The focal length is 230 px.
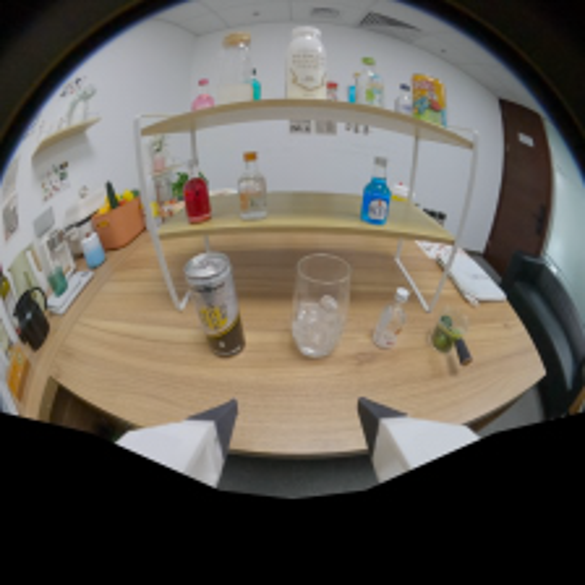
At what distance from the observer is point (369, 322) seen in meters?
0.37

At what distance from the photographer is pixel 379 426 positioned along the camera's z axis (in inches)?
3.49

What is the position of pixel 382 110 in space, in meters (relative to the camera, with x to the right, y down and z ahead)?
(0.107, -0.218, 0.185)

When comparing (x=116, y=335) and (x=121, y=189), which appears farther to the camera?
(x=121, y=189)

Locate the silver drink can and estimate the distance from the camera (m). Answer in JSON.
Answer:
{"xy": [215, 304], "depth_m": 0.249}

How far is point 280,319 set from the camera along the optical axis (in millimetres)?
379

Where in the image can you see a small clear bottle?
(390, 319)

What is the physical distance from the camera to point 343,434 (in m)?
0.23

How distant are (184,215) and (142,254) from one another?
34.9cm

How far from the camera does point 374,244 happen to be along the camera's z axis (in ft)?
2.00

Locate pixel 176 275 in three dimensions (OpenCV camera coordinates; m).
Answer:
(-0.273, -0.044, 0.486)

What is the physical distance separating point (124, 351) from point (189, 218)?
254 millimetres

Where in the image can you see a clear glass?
(319, 306)

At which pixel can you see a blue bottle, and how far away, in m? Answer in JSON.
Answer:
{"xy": [377, 199], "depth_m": 0.277}

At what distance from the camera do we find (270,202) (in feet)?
1.25

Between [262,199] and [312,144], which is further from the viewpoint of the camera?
[312,144]

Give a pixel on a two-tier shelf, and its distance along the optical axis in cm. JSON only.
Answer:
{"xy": [301, 210], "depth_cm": 34.2}

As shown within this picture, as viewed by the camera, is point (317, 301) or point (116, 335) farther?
point (116, 335)

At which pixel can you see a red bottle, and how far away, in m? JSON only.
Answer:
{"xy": [197, 199], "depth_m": 0.286}

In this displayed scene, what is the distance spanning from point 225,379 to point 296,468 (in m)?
0.81

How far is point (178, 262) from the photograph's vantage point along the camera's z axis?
0.53 metres

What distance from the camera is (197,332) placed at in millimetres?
351

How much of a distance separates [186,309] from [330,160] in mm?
1919
